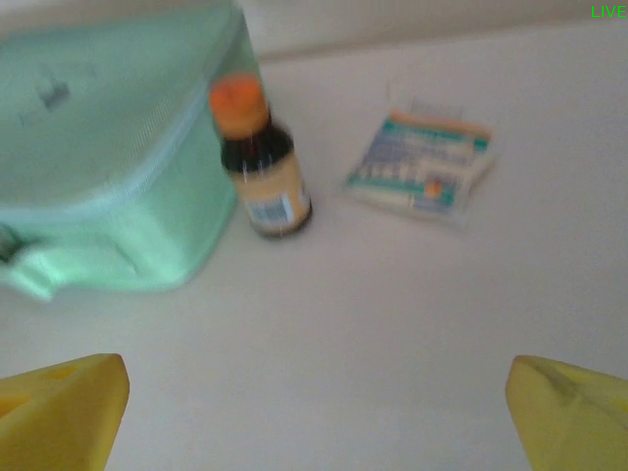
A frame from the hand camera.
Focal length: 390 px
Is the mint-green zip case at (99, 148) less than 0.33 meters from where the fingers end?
yes

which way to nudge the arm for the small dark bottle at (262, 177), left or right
left

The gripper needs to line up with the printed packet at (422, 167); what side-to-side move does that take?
right by 0.071 meters

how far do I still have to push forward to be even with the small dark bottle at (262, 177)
0.136 meters

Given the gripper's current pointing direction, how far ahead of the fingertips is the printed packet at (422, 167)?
0.185 meters

